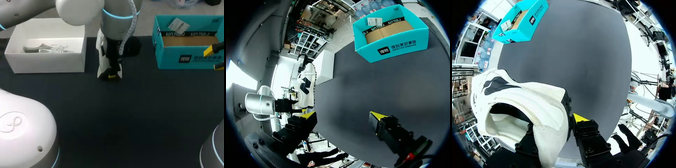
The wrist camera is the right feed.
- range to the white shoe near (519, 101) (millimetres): 70
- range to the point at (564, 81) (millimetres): 377
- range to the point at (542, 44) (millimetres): 368
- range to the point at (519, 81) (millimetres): 397
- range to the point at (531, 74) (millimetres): 387
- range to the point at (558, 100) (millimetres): 106
